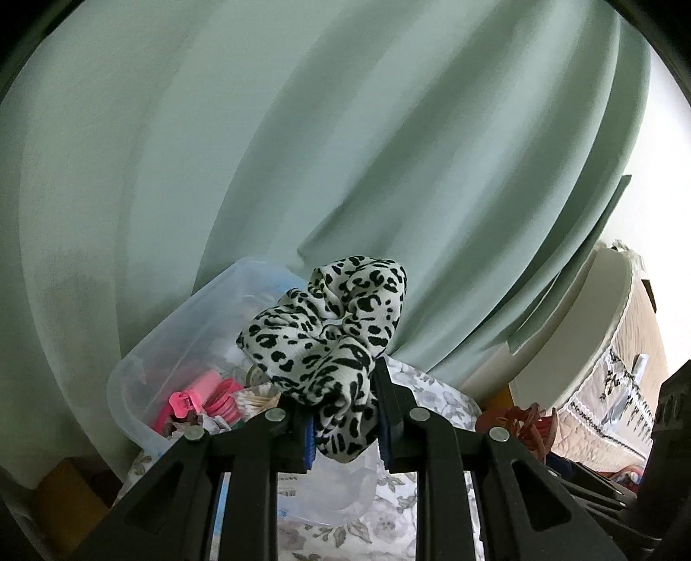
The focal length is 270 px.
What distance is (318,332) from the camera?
3.77 inches

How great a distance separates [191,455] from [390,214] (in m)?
0.472

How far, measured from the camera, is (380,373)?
94 mm

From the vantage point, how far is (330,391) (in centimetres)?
7.1

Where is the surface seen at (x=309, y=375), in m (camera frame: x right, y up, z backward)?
(-0.010, -0.024, -0.079)

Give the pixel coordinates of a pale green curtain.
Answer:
(302,151)

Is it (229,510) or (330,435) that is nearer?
(229,510)

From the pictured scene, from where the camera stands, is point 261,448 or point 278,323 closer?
point 261,448

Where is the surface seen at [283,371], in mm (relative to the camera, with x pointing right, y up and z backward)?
(-19, -24, -80)

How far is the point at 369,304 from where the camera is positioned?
0.315 ft

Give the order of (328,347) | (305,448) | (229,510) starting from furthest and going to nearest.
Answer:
(328,347)
(305,448)
(229,510)

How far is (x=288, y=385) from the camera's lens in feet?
0.253

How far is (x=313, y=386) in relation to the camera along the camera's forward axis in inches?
2.92

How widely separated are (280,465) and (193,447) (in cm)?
2.5

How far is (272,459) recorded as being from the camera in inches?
2.26

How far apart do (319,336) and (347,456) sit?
44mm

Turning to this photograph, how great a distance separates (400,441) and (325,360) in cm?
3.4

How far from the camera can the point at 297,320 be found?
9.3 cm

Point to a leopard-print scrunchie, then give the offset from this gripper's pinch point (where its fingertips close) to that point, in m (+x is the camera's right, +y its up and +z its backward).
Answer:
(333,341), offset (-0.003, 0.019, 0.040)
